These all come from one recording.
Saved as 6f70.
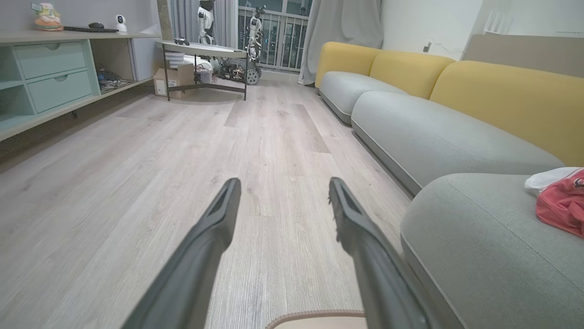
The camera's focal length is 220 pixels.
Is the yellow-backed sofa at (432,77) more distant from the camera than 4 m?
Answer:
No.
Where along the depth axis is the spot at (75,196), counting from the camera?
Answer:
~0.82 m.
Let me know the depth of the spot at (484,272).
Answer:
~0.44 m.
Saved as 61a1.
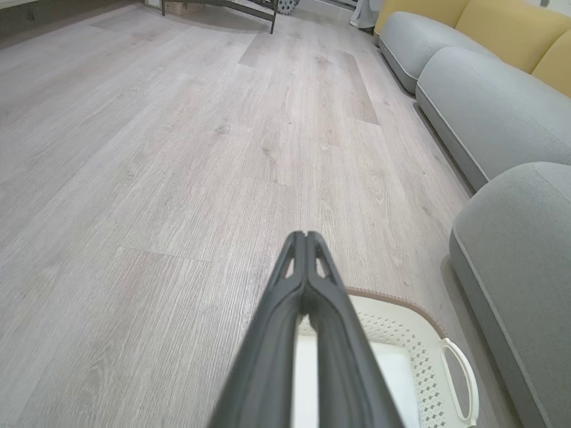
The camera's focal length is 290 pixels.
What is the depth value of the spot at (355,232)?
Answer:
~0.78 m.
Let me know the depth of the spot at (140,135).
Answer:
~0.90 m.
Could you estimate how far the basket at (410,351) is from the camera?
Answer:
~0.48 m.
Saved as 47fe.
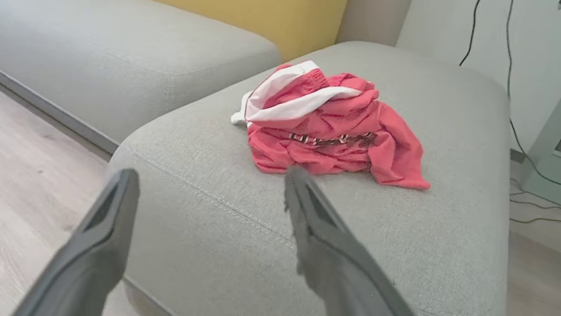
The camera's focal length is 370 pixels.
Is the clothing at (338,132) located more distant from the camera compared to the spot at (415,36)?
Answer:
No.
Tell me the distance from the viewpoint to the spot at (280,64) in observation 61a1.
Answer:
~1.63 m.
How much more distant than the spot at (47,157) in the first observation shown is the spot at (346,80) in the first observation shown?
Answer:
~1.12 m.
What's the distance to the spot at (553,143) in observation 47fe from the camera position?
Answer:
~1.35 m.
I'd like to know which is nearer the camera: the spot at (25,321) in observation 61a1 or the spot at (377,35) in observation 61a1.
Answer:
The spot at (25,321) in observation 61a1.
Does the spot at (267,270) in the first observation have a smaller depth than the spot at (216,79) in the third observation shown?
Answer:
Yes.
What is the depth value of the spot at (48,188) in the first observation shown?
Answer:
~0.84 m.
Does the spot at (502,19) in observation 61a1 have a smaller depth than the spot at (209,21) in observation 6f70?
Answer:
Yes.
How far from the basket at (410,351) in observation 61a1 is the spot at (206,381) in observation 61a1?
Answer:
~0.34 m.
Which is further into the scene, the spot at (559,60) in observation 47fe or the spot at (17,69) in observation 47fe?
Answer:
The spot at (559,60) in observation 47fe.
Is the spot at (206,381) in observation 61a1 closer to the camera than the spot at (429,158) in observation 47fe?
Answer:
Yes.
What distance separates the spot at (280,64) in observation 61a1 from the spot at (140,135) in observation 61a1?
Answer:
~1.04 m.
